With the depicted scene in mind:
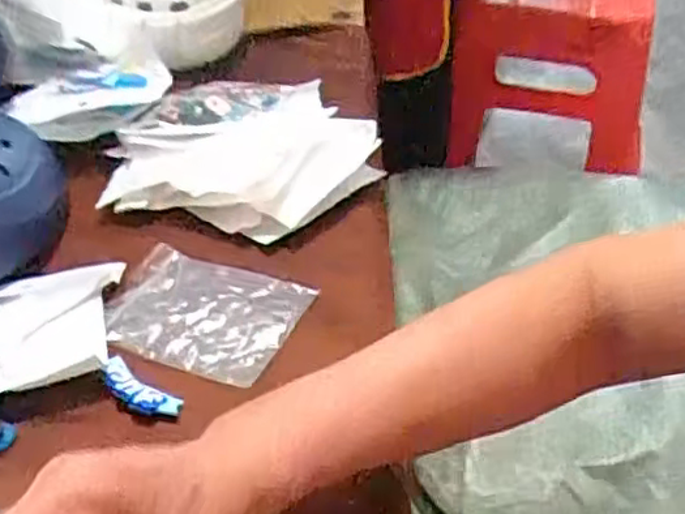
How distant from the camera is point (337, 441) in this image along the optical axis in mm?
351

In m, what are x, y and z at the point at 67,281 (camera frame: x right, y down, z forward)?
(-0.172, 0.015, 0.503)

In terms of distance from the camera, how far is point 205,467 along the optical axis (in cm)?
32.6

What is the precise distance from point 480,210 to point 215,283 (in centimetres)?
68.0

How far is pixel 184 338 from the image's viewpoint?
1.596 ft

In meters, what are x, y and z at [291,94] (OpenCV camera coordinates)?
(-0.041, -0.130, 0.637)

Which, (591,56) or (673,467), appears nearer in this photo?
(673,467)

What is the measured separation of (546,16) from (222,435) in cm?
104.2

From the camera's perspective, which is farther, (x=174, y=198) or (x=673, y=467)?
(x=673, y=467)

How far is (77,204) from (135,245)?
2.71 inches

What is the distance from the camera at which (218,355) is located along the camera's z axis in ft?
1.563

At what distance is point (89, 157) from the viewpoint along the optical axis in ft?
2.037

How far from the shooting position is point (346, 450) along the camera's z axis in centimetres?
35.4

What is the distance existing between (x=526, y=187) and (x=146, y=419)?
81.7 centimetres

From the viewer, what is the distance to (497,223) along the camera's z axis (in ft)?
3.711

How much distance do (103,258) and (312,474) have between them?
0.258 metres

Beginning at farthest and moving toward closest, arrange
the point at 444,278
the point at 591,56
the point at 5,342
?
the point at 591,56
the point at 444,278
the point at 5,342

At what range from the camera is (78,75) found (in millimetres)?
659

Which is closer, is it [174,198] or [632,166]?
[174,198]

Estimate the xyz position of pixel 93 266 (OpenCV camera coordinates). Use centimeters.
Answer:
(-15.8, 0.6, 50.9)

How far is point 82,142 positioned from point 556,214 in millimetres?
726

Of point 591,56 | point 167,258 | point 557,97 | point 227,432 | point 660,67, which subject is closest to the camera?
point 227,432

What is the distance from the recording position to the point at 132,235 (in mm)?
553
